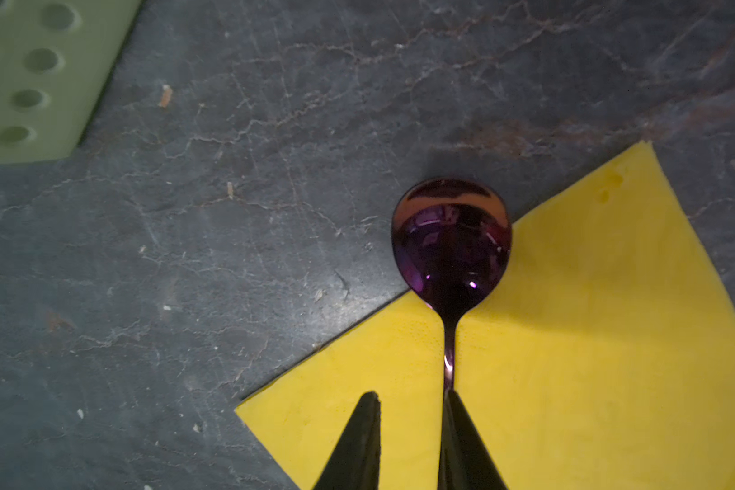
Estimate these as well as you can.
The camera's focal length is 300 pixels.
Are the gripper's fingertips right or left of the purple plastic spoon at (449, 243) from this viewpoint?
(a) left
(b) right

a

From the camera's viewpoint, is the yellow paper napkin at (595, 356) to the left of the gripper?
(a) No
(b) Yes

a

To get the yellow paper napkin at (595, 356) to the purple plastic spoon at (449, 243), which way does it have to go in the frame: down or up?
(a) up
(b) down

a

Suppose the gripper extends 5 centimetres forward. Do the fingertips end up short of the point level with the purple plastic spoon at (449, 243)?
(a) No
(b) Yes

a

